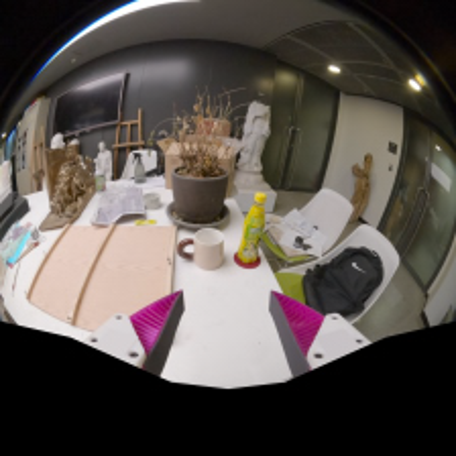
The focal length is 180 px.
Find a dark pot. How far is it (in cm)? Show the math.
Location: (196, 200)
Edges: (174, 195), (223, 199)
Span in the image = √((223 - 174)² + (199 - 195)²) = 49 px
Actual span ≈ 18.6 cm
Distance = focal length · actual span / span in the image = 180 · 18.6 / 49 = 68.3 cm
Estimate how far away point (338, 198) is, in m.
1.126
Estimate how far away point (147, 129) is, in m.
2.105
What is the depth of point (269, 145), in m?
2.958
